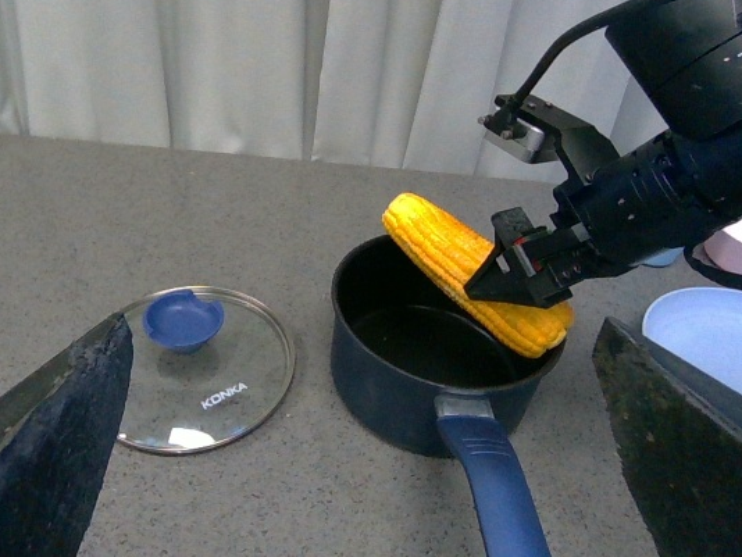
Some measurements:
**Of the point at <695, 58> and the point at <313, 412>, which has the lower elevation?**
point at <313, 412>

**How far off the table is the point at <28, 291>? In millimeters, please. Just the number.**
0

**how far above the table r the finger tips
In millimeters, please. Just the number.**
271

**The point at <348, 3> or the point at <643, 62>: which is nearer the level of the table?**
point at <348, 3>

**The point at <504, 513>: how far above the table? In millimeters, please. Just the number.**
89

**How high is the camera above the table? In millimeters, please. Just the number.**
343

